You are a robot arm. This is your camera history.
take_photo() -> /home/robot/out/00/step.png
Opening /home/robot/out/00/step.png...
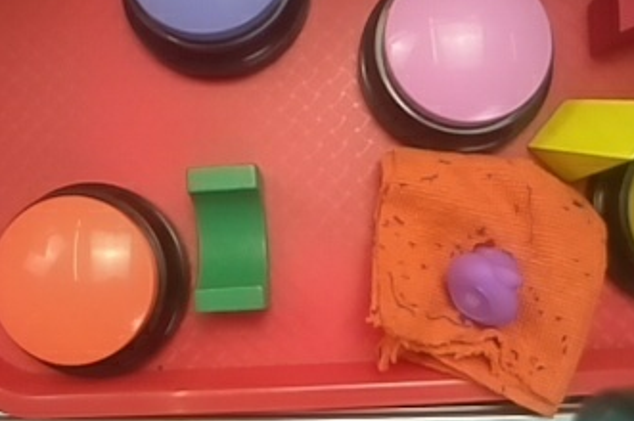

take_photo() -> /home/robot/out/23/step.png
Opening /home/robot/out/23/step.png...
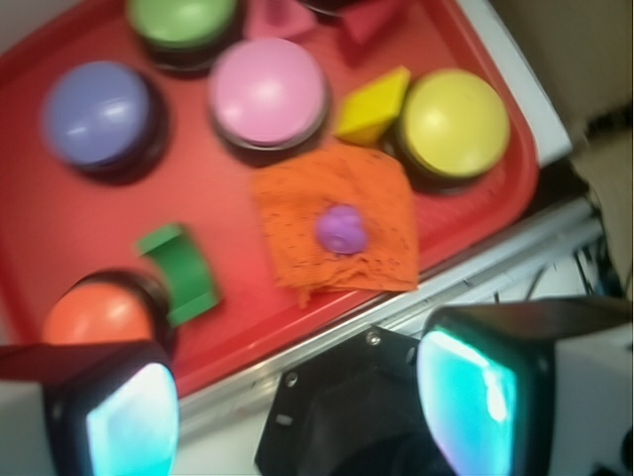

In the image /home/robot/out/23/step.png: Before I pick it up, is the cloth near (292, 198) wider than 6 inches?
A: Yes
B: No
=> B
